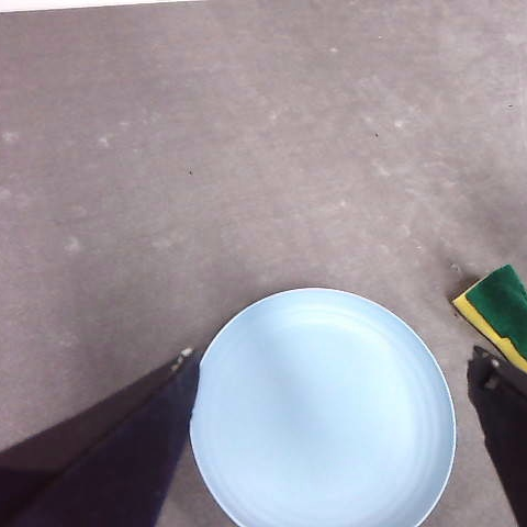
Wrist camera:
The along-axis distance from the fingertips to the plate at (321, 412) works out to 214 millimeters.
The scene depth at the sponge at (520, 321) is 458 millimeters.
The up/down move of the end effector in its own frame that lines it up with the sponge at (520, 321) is 137 millimeters down.
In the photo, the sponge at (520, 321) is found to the right of the gripper.
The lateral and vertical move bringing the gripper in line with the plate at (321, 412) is 11 millimeters to the left and 176 millimeters down.
